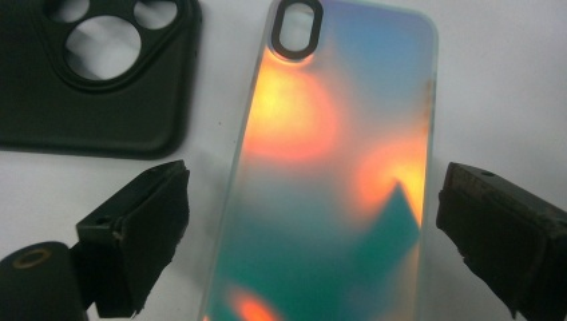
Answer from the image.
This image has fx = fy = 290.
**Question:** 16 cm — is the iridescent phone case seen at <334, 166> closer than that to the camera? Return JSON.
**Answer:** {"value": true}

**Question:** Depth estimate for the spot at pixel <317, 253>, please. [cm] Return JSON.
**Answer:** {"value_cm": 11.2}

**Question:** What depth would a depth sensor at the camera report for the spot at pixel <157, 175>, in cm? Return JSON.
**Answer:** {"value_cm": 7.9}

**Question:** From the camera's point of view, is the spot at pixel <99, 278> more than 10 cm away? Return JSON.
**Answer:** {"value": false}

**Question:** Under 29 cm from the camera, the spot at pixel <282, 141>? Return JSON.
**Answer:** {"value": true}

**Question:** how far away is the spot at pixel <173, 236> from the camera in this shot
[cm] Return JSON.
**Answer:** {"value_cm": 8.0}

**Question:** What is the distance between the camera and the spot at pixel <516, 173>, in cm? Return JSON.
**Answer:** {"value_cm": 12.3}

